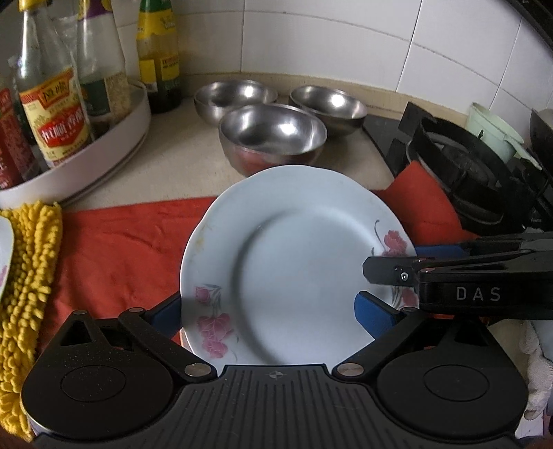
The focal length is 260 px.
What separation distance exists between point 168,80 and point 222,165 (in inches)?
7.93

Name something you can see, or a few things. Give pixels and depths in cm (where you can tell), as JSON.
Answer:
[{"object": "pale green cup", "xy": [491, 128]}, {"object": "red cloth", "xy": [114, 256], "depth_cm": 20.3}]

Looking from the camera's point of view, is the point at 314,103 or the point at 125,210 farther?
the point at 314,103

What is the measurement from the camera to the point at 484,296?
0.228ft

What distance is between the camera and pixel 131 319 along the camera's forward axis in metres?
0.083

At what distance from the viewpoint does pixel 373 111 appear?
450 mm

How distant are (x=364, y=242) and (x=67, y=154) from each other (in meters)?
0.296

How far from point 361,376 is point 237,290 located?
9.3 cm

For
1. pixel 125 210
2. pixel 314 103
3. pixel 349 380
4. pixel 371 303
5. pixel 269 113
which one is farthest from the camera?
pixel 314 103

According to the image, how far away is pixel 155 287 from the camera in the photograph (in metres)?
0.191

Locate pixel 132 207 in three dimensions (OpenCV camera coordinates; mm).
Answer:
(-150, -27, 239)

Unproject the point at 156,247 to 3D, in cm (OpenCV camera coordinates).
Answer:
(-10.7, 1.3, 21.4)

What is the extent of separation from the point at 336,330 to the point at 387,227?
84 millimetres

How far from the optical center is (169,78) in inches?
13.08

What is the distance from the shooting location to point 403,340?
0.238 ft

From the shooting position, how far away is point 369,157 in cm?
33.6

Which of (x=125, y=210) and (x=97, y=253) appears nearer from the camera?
(x=97, y=253)

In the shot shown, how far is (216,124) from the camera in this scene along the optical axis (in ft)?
1.004
